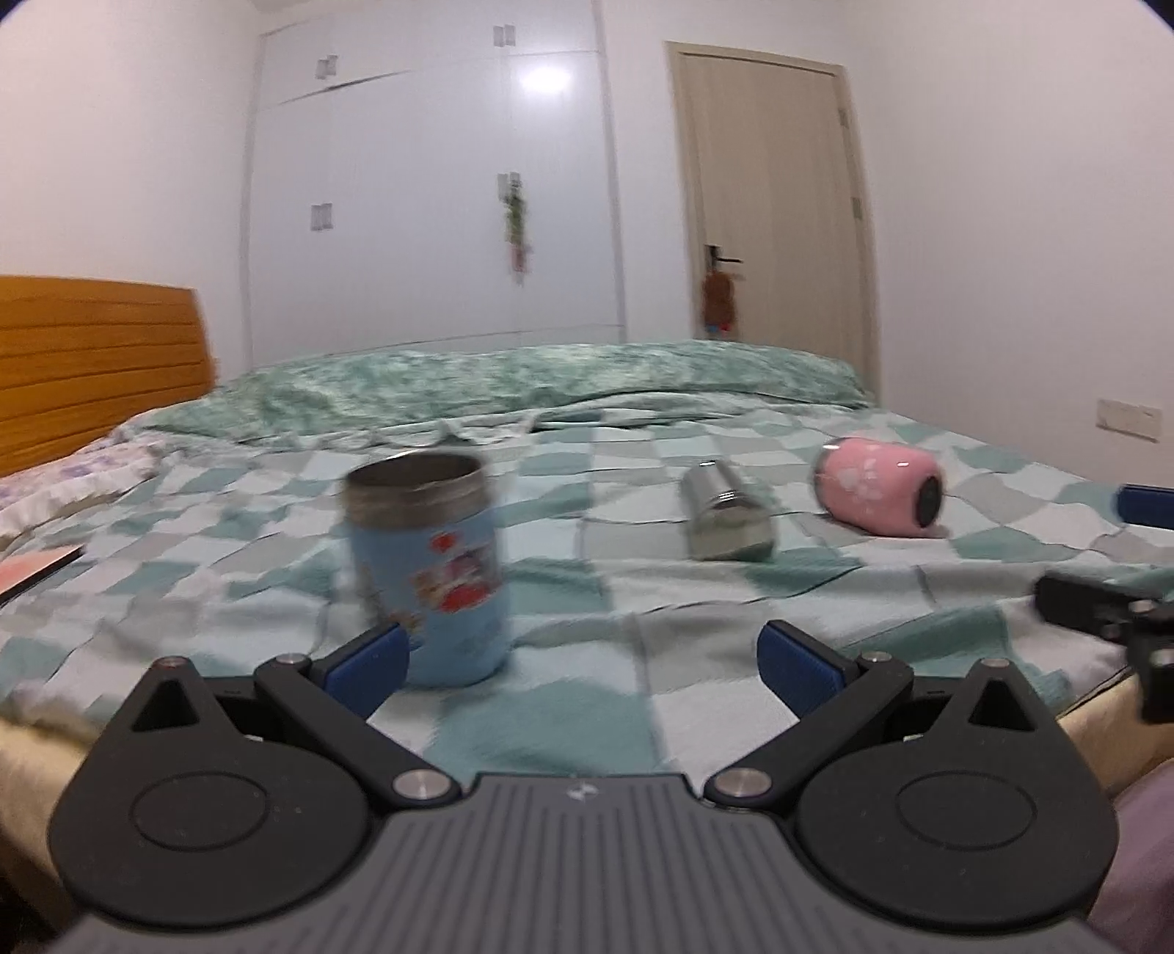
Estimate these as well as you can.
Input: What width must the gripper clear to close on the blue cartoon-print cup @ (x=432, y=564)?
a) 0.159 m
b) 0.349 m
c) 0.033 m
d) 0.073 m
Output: d) 0.073 m
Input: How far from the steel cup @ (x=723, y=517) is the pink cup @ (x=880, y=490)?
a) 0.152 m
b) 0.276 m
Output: a) 0.152 m
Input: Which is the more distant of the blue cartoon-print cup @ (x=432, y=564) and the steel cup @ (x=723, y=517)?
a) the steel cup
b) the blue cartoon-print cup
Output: a) the steel cup
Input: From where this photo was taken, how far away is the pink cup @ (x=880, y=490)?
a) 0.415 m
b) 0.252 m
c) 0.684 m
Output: a) 0.415 m
